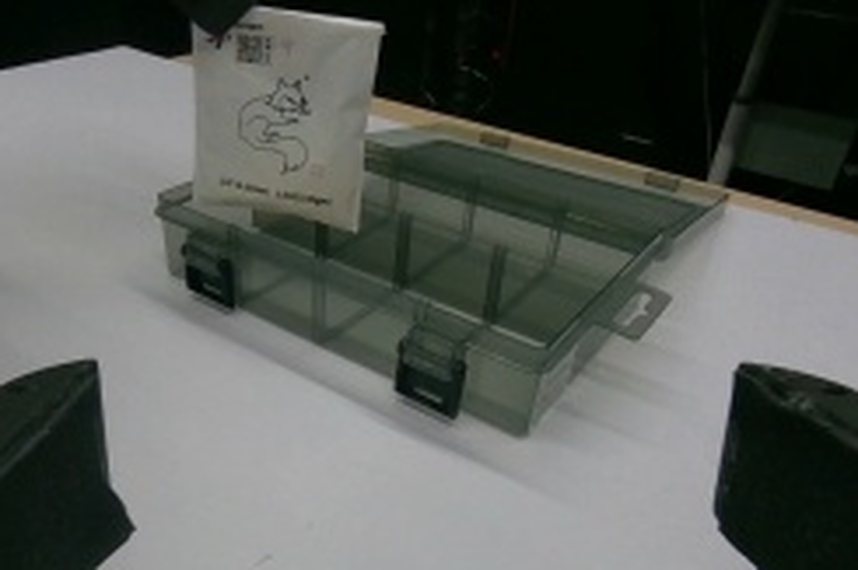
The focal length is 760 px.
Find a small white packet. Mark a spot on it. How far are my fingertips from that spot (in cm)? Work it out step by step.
Where the fingertips would meet: at (405, 397), depth ~ 11.2 cm
Small white packet: at (285, 117), depth ~ 31.4 cm
Forward = object depth - fingertip depth = 31.4 - 11.2 = 20.2 cm
Right of the fingertips ~ -3.4 cm
Down from the fingertips ~ -10.4 cm
Total distance = sqrt(forward**2 + right**2 + down**2) = sqrt(20.2**2 + (-3.4)**2 + (-10.4)**2) = 23.0 cm
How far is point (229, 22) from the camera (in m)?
0.30
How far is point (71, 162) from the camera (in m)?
0.50
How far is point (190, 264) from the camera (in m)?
0.34
